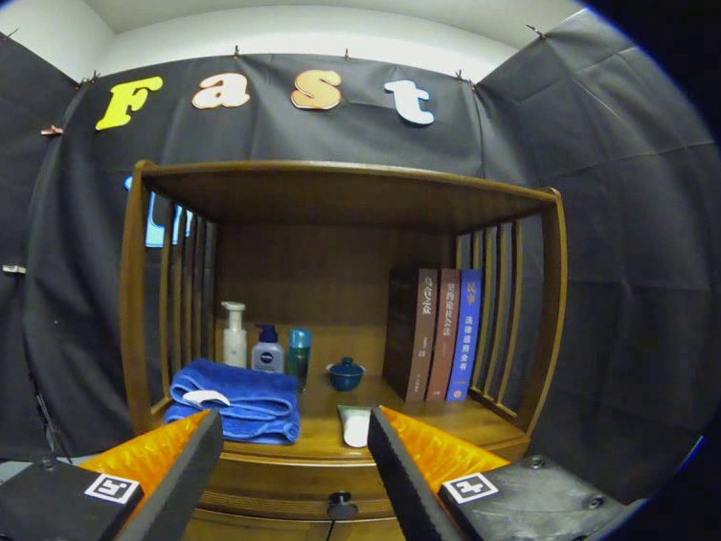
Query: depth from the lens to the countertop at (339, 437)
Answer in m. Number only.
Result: 0.361
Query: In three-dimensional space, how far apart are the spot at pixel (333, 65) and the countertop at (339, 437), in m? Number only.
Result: 1.454
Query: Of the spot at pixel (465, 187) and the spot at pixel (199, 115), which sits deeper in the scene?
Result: spot at pixel (199, 115)
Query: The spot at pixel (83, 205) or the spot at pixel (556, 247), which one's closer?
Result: spot at pixel (556, 247)
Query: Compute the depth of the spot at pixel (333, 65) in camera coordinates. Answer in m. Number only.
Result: 1.075
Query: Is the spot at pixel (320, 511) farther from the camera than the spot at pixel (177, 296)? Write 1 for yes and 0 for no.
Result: 0
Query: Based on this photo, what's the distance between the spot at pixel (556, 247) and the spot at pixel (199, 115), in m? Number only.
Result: 1.201
